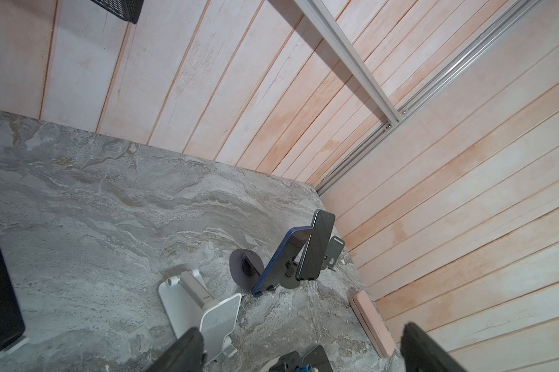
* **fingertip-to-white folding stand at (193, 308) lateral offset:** 16.0 centimetres to the left
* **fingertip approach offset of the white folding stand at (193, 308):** 18.2 centimetres
